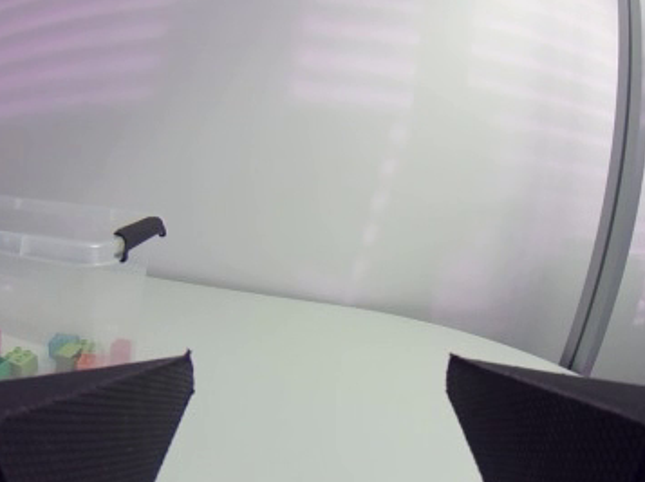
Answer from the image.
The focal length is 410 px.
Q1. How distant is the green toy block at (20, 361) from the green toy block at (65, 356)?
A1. About 63mm.

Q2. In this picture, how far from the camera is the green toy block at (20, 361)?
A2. About 293mm.

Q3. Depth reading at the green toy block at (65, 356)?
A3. About 288mm.

